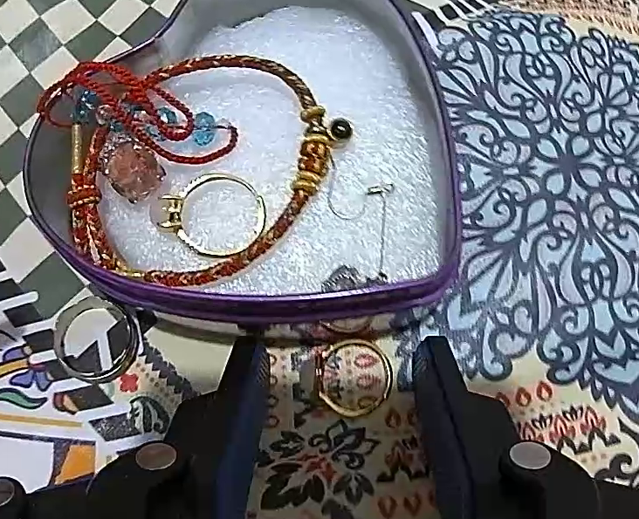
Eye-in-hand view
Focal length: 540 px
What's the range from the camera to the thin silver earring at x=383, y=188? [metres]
0.120 m
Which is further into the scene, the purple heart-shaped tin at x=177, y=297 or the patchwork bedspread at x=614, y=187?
The patchwork bedspread
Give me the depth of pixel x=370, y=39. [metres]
0.131 m
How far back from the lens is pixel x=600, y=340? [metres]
0.118 m
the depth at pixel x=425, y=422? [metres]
0.103 m
